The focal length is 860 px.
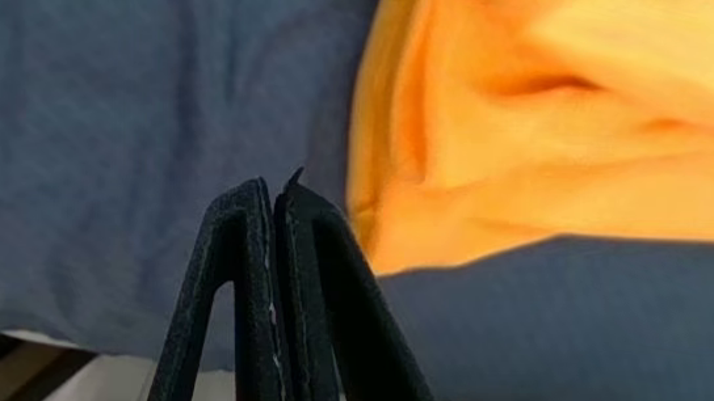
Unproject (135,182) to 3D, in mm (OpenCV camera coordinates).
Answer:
(-78, -6, 289)

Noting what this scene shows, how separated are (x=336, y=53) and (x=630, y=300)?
186 millimetres

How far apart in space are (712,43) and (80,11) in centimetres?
22.9

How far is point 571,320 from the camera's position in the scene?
39.5cm

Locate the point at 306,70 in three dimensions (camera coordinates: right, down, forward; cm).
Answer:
(-1.9, -4.5, 30.1)

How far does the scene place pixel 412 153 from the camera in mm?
301

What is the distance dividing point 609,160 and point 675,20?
55 mm

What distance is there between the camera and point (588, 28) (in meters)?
0.308

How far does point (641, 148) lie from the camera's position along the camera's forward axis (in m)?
0.357

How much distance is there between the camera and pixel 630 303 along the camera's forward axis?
40.3 centimetres

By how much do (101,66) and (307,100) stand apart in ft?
0.243

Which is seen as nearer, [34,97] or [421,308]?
[34,97]

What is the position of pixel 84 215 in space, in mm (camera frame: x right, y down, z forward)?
(-96, 5, 287)

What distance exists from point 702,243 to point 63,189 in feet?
0.938

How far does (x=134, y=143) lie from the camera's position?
11.13 inches

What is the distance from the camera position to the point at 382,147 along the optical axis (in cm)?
30.3

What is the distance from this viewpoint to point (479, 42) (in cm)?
30.0

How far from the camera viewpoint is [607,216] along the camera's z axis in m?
0.368

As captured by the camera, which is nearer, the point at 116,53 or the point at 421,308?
the point at 116,53

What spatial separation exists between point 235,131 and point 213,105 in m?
0.012
